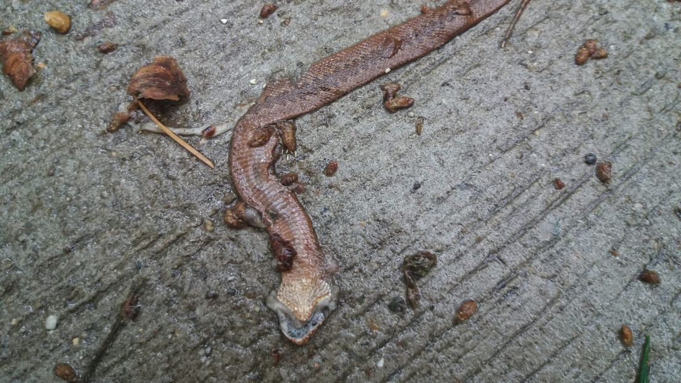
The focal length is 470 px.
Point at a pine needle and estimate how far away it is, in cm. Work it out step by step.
Pixel: (176, 136)
Endpoints: (136, 100), (214, 168)
Apparent size = sqrt((214 - 136)**2 + (168 - 100)**2) = 103 px
Physical size ~ 3.5 cm
Depth = focal length * physical size / apparent size = 470 * 3.5 / 103 = 16.0 cm
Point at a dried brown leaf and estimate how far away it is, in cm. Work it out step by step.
Pixel: (159, 80)
Endpoints: (128, 85), (185, 78)
Apparent size = sqrt((185 - 128)**2 + (85 - 78)**2) = 57 px
Physical size ~ 2.0 cm
Depth = focal length * physical size / apparent size = 470 * 2.0 / 57 = 16.5 cm
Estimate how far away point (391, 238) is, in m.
0.152
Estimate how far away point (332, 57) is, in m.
0.168
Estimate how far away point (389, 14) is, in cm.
17.4
